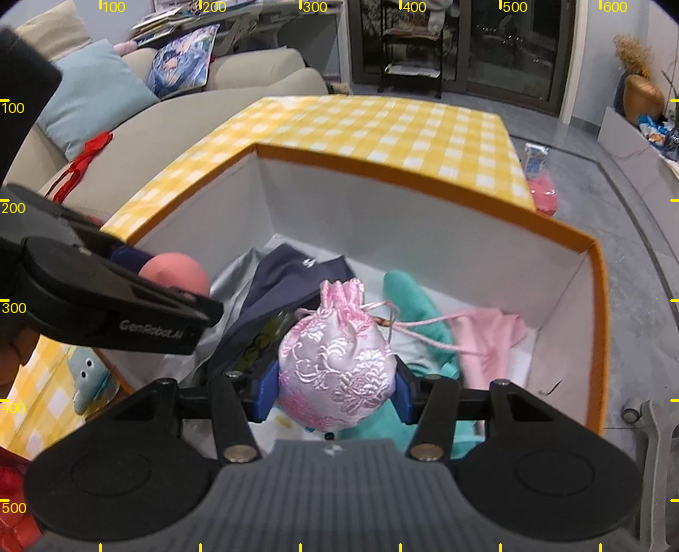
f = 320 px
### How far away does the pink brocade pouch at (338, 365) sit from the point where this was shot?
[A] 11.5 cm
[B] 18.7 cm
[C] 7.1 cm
A

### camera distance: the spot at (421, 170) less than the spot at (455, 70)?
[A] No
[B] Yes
B

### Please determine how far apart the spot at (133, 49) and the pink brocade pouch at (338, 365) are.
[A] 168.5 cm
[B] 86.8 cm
A

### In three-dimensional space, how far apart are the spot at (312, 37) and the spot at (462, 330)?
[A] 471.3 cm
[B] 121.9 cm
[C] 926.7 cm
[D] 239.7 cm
D

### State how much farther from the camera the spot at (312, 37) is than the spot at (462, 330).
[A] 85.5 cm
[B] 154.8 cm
B

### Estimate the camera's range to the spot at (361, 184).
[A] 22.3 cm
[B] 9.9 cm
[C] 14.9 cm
A

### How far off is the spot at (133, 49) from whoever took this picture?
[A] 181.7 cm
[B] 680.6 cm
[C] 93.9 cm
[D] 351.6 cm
C

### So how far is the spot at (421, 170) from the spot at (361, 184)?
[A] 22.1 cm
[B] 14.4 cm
A

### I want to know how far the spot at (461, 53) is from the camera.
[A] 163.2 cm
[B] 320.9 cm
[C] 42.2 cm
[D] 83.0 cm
A

